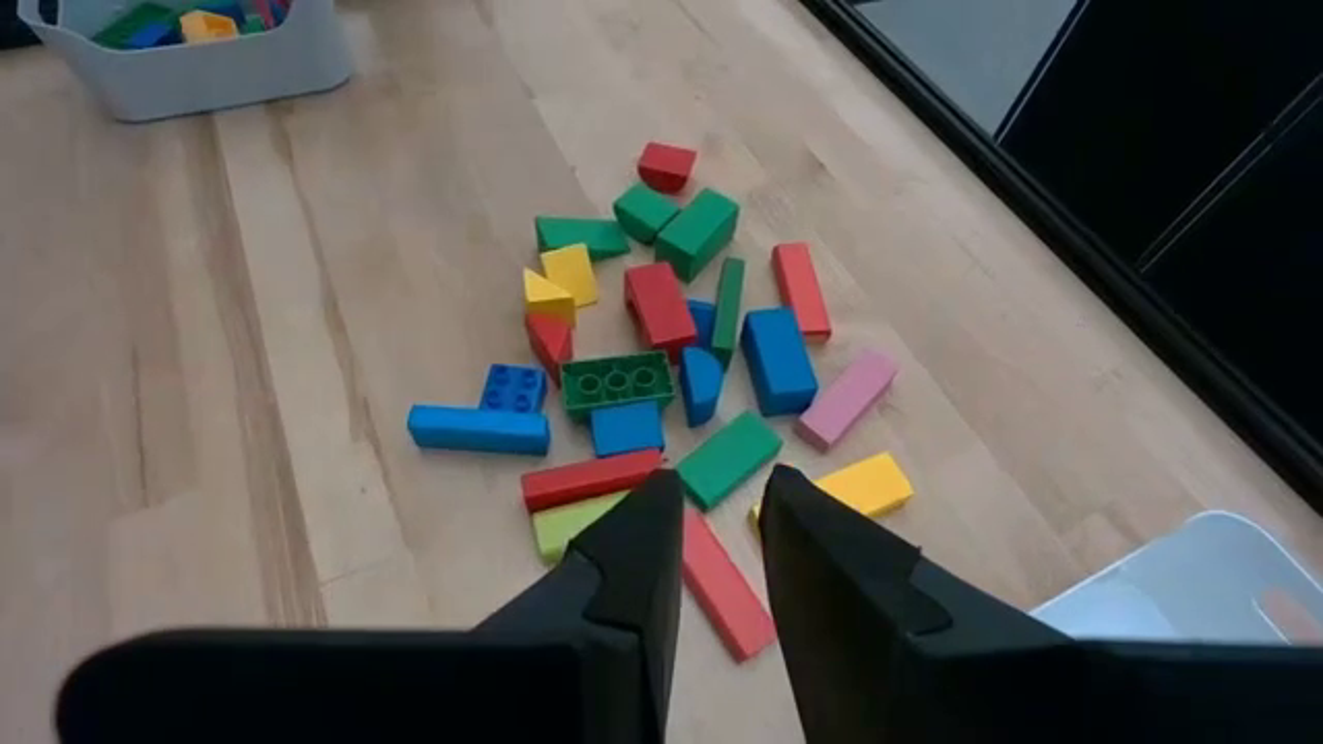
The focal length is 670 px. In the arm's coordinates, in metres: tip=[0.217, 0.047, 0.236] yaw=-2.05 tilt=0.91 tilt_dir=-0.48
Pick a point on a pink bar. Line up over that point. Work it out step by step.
Pink bar: pixel (848, 399)
Going straight down, the gripper lands at: (685, 684)
Gap right in the picture ~ 0.100 m
Gap up in the picture ~ 0.157 m
Picture right, in the arm's axes = (cos(yaw), sin(yaw)) = (cos(-2.05), sin(-2.05)) = (-0.461, -0.887)
Picture up, in the arm's axes = (-sin(yaw), cos(yaw)) = (0.887, -0.461)
Move = gap right * picture right + gap up * picture up = 0.100 * (-0.461, -0.887) + 0.157 * (0.887, -0.461) = (0.093, -0.161) m
Target = tip + move = (0.217, 0.047) + (0.093, -0.161) = (0.310, -0.114) m
Length of the move = sqrt(0.093**2 + (-0.161)**2) = 0.186 m
Already lined up (within 0.02 m)? 0.186 >= 0.02, so no
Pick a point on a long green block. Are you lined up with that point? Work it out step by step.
Long green block: pixel (732, 267)
Going straight down, the gripper lands at: (685, 684)
Gap right in the picture ~ 0.033 m
Gap up in the picture ~ 0.251 m
Picture right, in the arm's axes = (cos(yaw), sin(yaw)) = (cos(-2.05), sin(-2.05)) = (-0.461, -0.887)
Picture up, in the arm's axes = (-sin(yaw), cos(yaw)) = (0.887, -0.461)
Move = gap right * picture right + gap up * picture up = 0.033 * (-0.461, -0.887) + 0.251 * (0.887, -0.461) = (0.207, -0.145) m
Target = tip + move = (0.217, 0.047) + (0.207, -0.145) = (0.424, -0.098) m
Length of the move = sqrt(0.207**2 + (-0.145)**2) = 0.253 m
Lined up (within 0.02 m)? 0.253 >= 0.02, so no
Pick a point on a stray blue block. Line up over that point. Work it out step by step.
Stray blue block: pixel (782, 379)
Going straight down, the gripper lands at: (685, 684)
Gap right in the picture ~ 0.057 m
Gap up in the picture ~ 0.161 m
Picture right, in the arm's axes = (cos(yaw), sin(yaw)) = (cos(-2.05), sin(-2.05)) = (-0.461, -0.887)
Picture up, in the arm's axes = (-sin(yaw), cos(yaw)) = (0.887, -0.461)
Move = gap right * picture right + gap up * picture up = 0.057 * (-0.461, -0.887) + 0.161 * (0.887, -0.461) = (0.117, -0.125) m
Target = tip + move = (0.217, 0.047) + (0.117, -0.125) = (0.334, -0.078) m
Length of the move = sqrt(0.117**2 + (-0.125)**2) = 0.171 m
Already lined up (within 0.02 m)? 0.171 >= 0.02, so no
